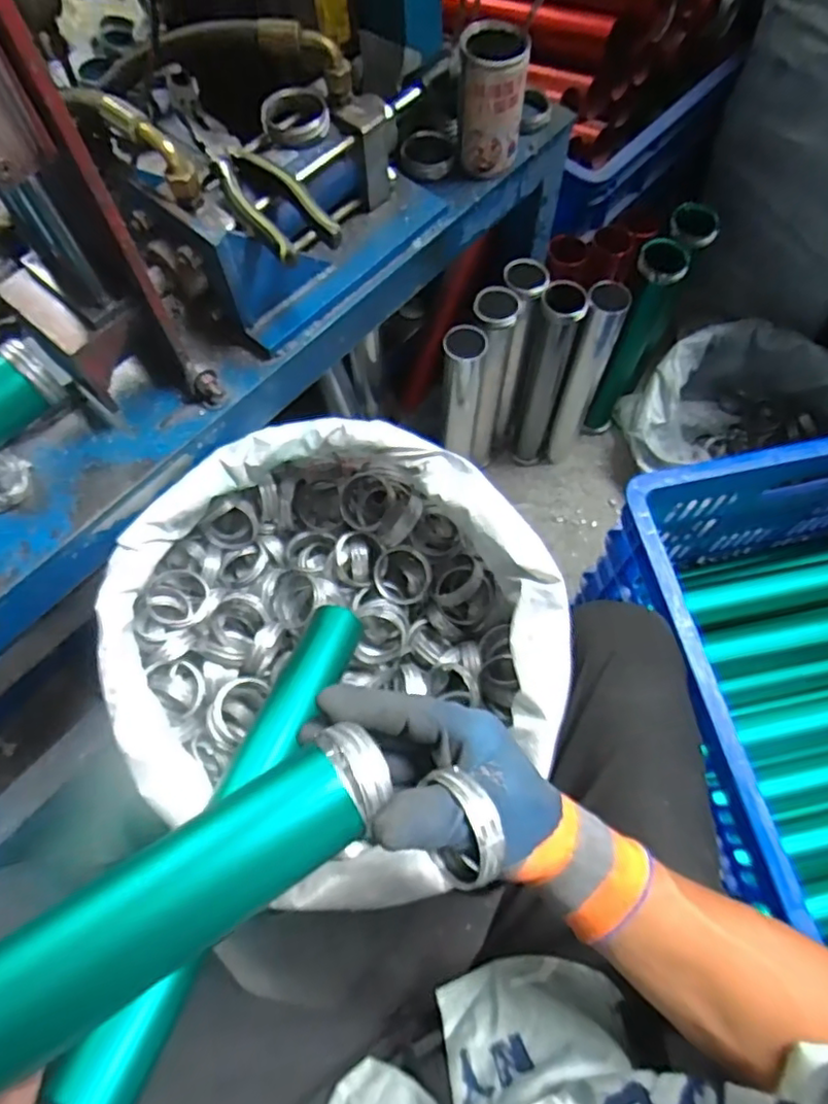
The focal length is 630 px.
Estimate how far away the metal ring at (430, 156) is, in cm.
66.7
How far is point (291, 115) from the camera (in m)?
0.552
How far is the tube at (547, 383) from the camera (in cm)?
93.2
